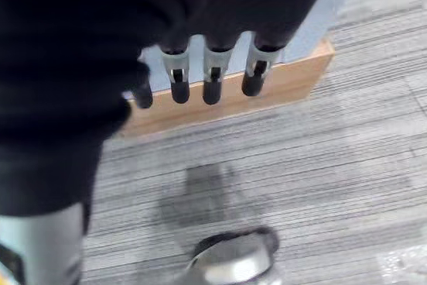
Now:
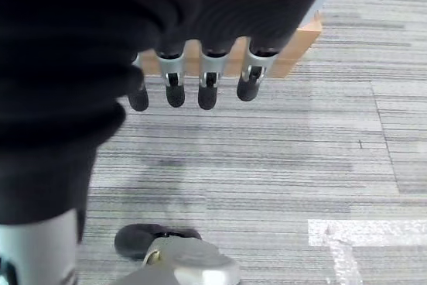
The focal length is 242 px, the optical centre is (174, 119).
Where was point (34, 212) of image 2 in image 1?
on the gripper
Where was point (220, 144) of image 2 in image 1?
[257, 187]
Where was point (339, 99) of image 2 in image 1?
[374, 106]
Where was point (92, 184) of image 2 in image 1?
[138, 258]
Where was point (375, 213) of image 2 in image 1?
out of view
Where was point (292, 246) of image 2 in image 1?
out of view
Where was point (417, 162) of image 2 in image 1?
out of view
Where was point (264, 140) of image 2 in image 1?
[302, 173]
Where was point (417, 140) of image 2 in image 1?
out of view
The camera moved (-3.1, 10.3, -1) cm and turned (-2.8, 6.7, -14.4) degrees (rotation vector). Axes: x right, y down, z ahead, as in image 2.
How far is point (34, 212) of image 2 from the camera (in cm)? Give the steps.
Same point in image 1: it moves with the camera, so can't triangulate
Depth by eye ~ 5.5 cm
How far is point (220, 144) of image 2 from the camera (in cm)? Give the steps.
Same point in image 1: (257, 187)
Lens distortion: small
With the camera's turn undone = (257, 187) rotated by (2.8, -6.7, 14.4) degrees = (209, 187)
Shift in y = 187 - 144 = 43 px
Pixels from centre = 187 - 119 = 68 px
Depth = (focal length * move down - pixels from centre * move ahead) / shift = (242 * 10.3 - 68 * (-1)) / 43 = (2492.6 - (-68)) / 43 = 2560.6 / 43 = 59.5 cm
